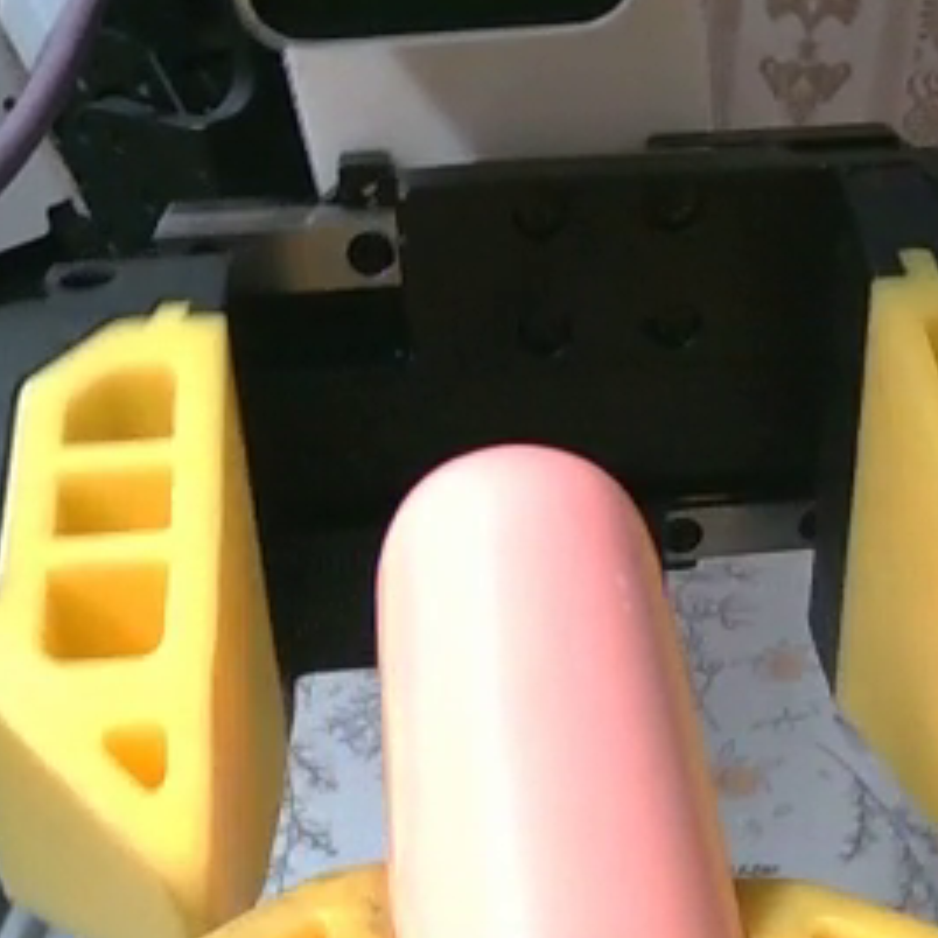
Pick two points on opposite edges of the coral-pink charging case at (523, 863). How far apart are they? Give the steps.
True size ≈ 2.0 cm
Edge pixels: (390, 873), (726, 850)
Size in the image = √((726 − 390)² + (873 − 850)²) = 337 px
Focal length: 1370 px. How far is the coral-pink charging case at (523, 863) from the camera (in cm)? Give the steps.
Depth = focal length × true size / size in the image = 1370 × 2.0 / 337 = 8.1 cm
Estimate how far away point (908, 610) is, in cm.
13.9
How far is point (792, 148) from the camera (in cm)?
17.4
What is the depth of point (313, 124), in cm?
17.3
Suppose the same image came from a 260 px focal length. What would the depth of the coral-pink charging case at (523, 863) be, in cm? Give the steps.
Depth = focal length × true size / size in the image = 260 × 2.0 / 337 = 1.5 cm
